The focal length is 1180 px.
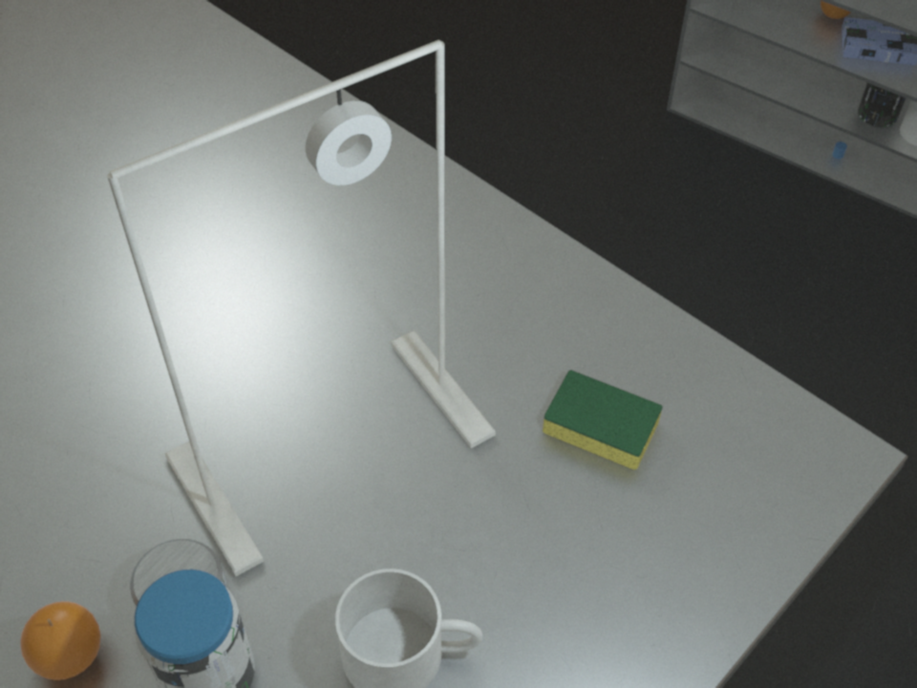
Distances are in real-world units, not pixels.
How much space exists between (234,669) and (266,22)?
81.48 inches

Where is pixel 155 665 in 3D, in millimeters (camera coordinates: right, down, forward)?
(-247, 262, 961)

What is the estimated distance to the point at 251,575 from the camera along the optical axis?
113.2 cm

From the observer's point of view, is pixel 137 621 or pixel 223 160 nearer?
pixel 137 621

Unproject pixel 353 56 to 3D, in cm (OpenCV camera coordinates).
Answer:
(-24.0, -65.8, 270.1)

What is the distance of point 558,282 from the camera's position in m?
1.366

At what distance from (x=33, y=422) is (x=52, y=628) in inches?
11.09

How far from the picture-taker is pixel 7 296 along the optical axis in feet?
4.416

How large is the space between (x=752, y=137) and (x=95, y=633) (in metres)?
1.895

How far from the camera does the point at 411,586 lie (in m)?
1.064

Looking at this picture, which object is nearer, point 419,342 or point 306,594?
point 306,594

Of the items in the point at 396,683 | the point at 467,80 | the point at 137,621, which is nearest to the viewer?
the point at 137,621

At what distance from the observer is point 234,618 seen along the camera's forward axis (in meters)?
0.983

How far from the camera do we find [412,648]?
1.084 m

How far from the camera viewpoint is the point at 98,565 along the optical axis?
1138 mm

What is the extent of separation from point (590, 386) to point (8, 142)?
0.819m

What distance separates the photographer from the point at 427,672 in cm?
104.2

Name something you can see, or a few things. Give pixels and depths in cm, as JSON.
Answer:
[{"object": "sponge", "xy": [602, 419], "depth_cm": 121.1}]
